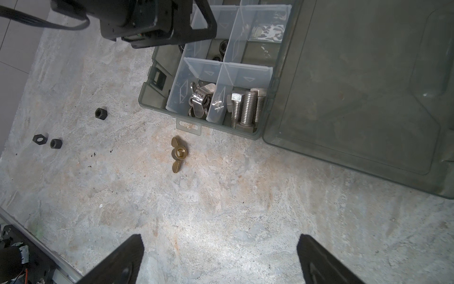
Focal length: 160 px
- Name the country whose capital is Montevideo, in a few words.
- It is Uruguay
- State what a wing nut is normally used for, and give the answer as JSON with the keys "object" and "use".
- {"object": "wing nut", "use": "fastening onto a bolt or threaded rod so it can be tightened or loosened by hand"}
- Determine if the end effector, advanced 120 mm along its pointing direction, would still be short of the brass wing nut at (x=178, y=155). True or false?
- True.
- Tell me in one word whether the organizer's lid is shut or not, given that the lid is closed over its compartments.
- Open
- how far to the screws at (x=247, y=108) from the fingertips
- Approximately 159 mm.
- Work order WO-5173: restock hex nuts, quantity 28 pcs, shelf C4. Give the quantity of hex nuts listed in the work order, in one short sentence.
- The work order lists 28 pcs of hex nuts.
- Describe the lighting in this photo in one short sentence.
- The scene is somewhat dimly and softly lit, with no harsh shadows.
